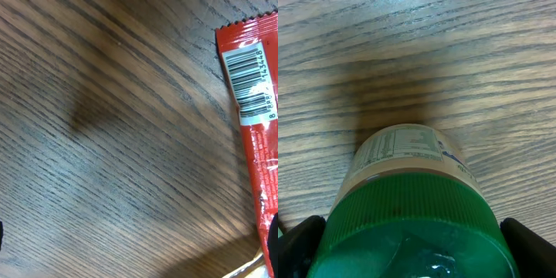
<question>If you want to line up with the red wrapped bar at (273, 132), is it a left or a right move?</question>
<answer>right</answer>
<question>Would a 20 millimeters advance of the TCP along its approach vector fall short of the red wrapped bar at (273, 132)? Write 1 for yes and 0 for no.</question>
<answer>1</answer>
